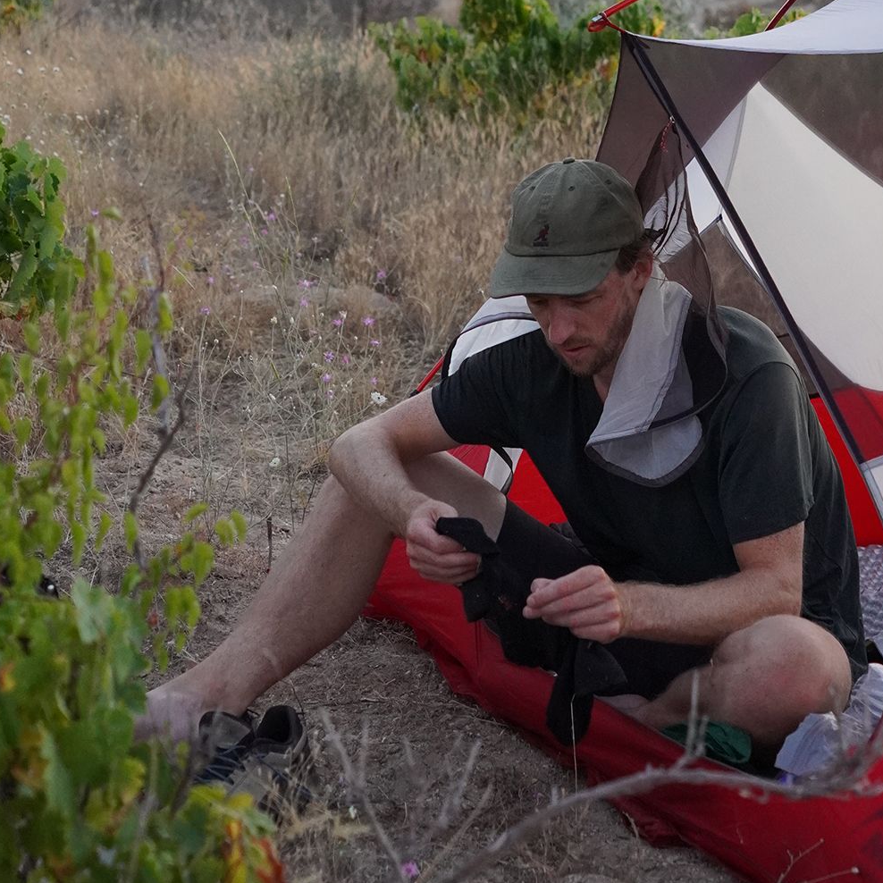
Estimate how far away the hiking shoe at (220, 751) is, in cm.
249.6
